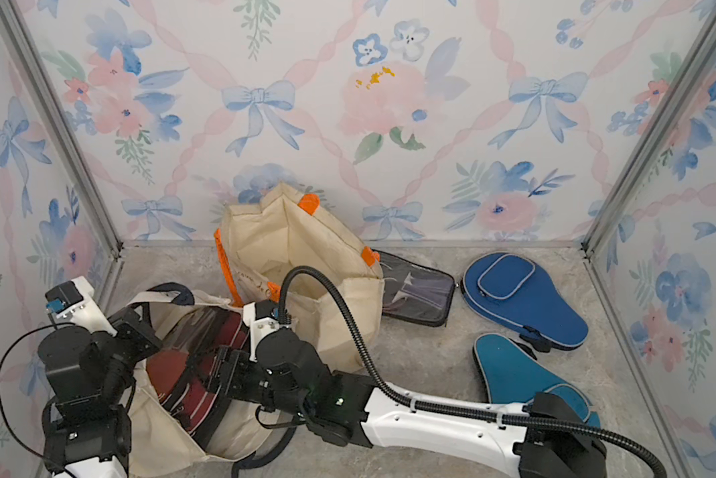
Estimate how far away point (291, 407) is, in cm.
64.0
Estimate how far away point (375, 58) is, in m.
0.93
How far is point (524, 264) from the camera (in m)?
1.12
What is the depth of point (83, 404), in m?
0.57
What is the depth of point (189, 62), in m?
0.93
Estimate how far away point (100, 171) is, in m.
1.10
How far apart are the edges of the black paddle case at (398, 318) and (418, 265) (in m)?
0.16
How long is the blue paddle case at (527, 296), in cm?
28.8
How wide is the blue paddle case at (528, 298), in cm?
16.6
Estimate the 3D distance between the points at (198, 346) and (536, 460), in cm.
58.4
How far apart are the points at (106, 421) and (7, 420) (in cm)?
10.1
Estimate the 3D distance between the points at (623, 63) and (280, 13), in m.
0.64
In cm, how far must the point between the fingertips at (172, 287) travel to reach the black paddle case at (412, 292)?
55.1
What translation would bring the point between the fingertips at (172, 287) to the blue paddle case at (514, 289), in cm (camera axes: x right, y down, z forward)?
64.0, -0.1, 33.0
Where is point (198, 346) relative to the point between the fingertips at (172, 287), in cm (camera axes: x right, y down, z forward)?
1.0, 10.1, 11.7
